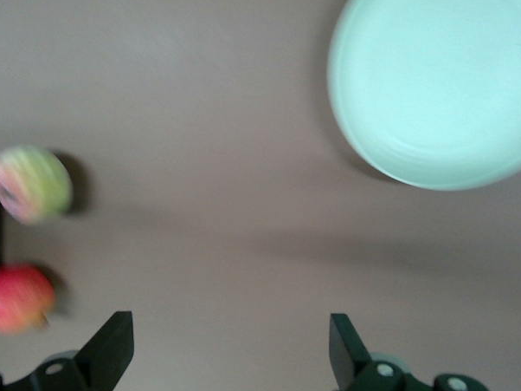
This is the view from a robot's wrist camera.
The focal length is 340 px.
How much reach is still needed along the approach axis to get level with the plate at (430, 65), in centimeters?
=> The plate at (430, 65) is 18.1 cm ahead.
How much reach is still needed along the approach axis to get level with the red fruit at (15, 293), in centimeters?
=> The red fruit at (15, 293) is 23.5 cm ahead.
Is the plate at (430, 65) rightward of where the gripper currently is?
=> yes
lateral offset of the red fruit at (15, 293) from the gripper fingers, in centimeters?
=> Roughly 28.2 cm left for the red fruit at (15, 293).
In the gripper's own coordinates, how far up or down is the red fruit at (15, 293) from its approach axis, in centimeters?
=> In the gripper's frame, the vertical correction needed to align with the red fruit at (15, 293) is 8.3 cm down.
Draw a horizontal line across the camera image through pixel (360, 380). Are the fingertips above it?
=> Yes.
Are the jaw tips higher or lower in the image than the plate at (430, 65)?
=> In the image, the jaw tips appear lower than the plate at (430, 65).
